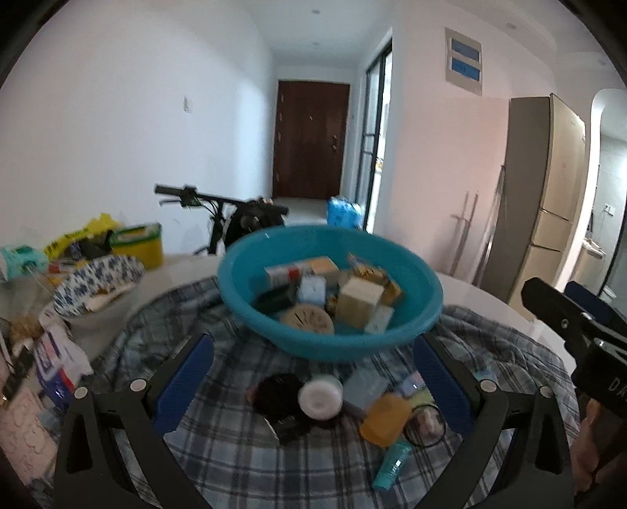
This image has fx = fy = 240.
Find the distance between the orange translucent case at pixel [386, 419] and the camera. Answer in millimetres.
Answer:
208 mm.
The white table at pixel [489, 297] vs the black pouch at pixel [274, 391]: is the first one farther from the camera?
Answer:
Yep.
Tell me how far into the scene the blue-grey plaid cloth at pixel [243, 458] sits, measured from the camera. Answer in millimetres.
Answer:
180 mm.
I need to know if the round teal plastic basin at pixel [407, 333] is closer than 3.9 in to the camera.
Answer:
Nope.
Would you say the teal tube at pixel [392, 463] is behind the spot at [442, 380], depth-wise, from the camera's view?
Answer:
Yep.
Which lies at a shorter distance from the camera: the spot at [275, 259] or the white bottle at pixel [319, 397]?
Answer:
The white bottle at pixel [319, 397].
